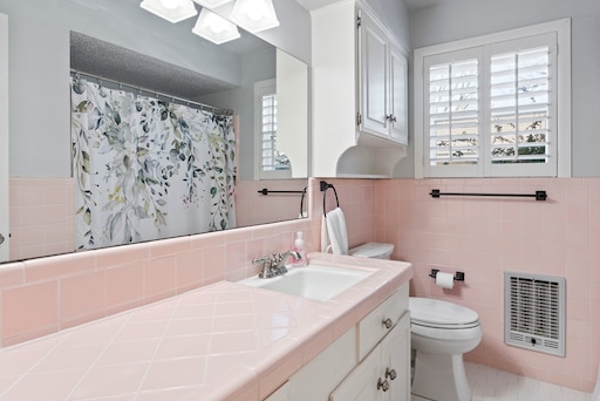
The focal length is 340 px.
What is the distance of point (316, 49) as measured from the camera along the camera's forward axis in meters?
1.78

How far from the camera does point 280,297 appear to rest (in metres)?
1.04

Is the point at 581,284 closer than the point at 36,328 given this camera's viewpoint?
No

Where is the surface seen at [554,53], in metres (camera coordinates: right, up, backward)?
(1.53, 0.88, -1.98)

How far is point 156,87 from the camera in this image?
3.63 feet

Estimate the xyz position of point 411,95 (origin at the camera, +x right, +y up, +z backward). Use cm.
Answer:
(82, 76, -245)

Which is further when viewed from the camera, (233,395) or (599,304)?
(599,304)

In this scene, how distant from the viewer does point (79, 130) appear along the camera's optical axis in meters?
0.91

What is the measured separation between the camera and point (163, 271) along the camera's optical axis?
1.05 meters

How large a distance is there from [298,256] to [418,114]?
1.50 metres

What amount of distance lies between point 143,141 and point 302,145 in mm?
846

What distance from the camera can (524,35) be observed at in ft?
6.76

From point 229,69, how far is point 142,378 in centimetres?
111

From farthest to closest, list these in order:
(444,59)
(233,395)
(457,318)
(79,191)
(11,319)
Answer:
(444,59)
(457,318)
(79,191)
(11,319)
(233,395)

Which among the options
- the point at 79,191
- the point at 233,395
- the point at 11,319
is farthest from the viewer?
the point at 79,191

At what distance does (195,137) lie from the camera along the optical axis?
126 centimetres

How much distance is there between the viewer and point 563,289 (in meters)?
2.02

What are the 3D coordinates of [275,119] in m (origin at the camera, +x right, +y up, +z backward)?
(-0.11, 0.38, -1.59)

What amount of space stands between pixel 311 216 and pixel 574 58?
5.94 feet

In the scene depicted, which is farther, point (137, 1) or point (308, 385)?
point (137, 1)

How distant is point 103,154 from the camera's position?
3.18 ft

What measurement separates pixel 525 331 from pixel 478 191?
91 centimetres

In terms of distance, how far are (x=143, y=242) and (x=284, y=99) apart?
36.9 inches
